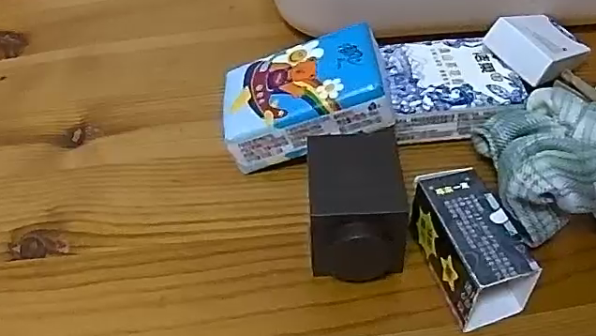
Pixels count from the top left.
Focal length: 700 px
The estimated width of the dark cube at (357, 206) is 32 millimetres.
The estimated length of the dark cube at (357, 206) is 52 millimetres.
